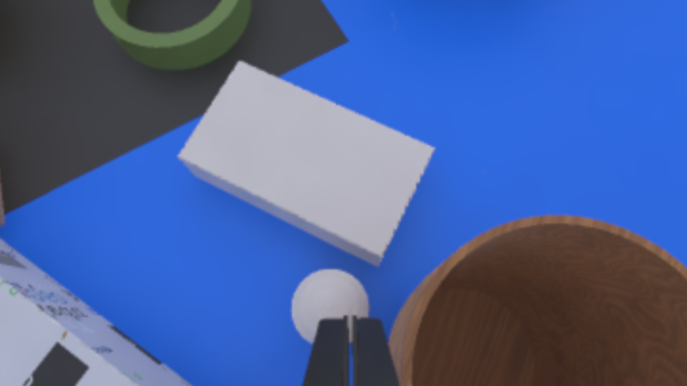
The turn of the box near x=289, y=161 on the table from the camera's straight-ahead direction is 61 deg.
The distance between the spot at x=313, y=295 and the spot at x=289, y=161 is 0.07 metres.
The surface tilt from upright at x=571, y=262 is 2 deg.
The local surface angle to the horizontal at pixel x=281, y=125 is 0 deg.
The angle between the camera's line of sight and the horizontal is 72 deg.
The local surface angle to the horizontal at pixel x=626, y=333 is 88 deg.
